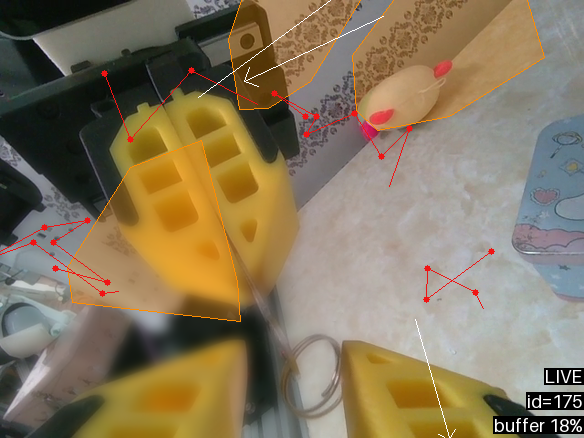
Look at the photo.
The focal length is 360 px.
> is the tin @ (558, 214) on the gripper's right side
Yes
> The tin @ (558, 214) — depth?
24.6 centimetres
